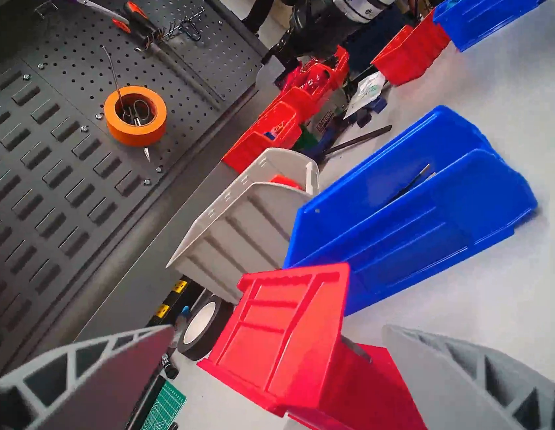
Question: Tell me the distance from the camera to the surface at x=526, y=46. In cm, please.
Answer: 37.5 cm

Question: what depth is the surface at x=511, y=390 at
In cm, please.
Answer: 6.1 cm

Question: Give the depth of the surface at x=293, y=26 relative to the camera. In cm, please.
Answer: 40.8 cm

Question: How far do you reckon the surface at x=511, y=390 is from the surface at x=546, y=119? In cm, please.
Answer: 30.9 cm

